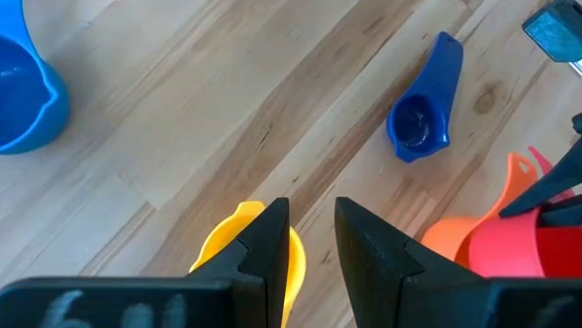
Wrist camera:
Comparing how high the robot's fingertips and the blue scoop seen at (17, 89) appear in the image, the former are lower.
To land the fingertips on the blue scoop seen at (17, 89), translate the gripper 20.1cm to the left, 2.4cm up and 13.0cm forward.
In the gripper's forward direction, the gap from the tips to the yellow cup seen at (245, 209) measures 9.5cm.
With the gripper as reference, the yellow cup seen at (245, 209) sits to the left.
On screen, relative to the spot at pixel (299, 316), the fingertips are higher.
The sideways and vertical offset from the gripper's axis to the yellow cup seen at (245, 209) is 3.8cm to the left and 5.2cm down.
